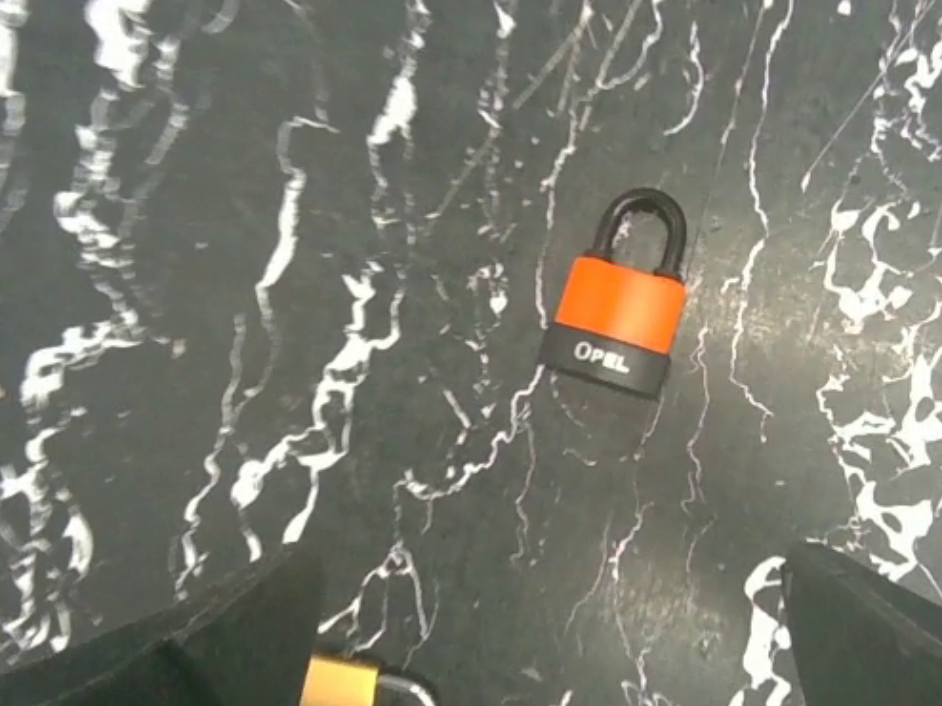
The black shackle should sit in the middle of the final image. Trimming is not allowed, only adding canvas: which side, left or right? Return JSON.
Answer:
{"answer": "right"}
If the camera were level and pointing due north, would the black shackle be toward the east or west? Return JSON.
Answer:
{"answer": "east"}
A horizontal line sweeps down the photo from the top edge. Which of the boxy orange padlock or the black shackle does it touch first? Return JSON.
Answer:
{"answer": "the black shackle"}
